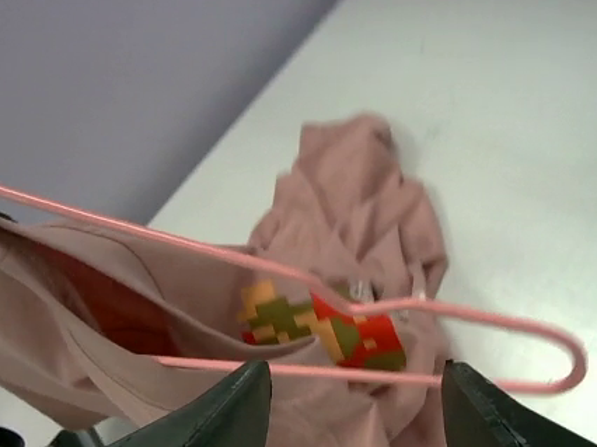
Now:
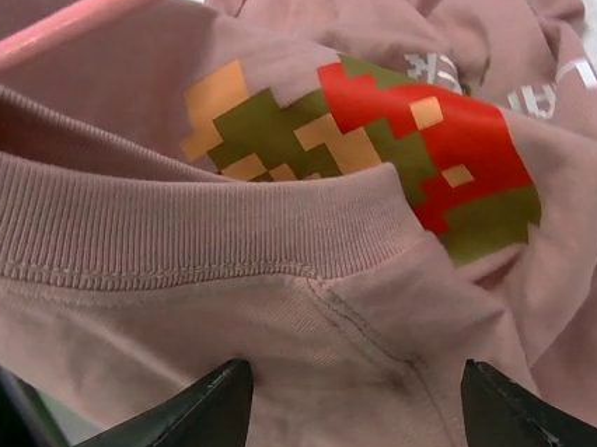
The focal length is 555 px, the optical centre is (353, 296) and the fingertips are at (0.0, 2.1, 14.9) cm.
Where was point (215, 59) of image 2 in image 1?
[259, 277]
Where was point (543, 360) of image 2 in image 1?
[400, 437]
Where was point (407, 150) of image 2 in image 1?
[348, 331]
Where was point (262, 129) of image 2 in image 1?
[278, 313]
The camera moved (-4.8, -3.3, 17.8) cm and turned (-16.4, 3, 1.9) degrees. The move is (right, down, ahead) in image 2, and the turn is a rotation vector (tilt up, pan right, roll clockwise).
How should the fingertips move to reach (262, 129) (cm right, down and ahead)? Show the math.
Match in image 1: (278, 313)
Lens distortion: too large to triangulate
Estimated depth ≈ 16.1 cm
Right of the camera = (x - centre x) * depth / focal length = (262 - 353) * 16.1 / 555 = -2.6 cm
Down from the camera = (y - centre y) * depth / focal length = (129 - 296) * 16.1 / 555 = -4.8 cm
From the fingertips = (right, down, depth) - fingertips = (-2.6, -4.8, 16.1) - (0.0, 2.1, 14.9) = (-2.6, -6.9, 1.2) cm
Between the fingers? no
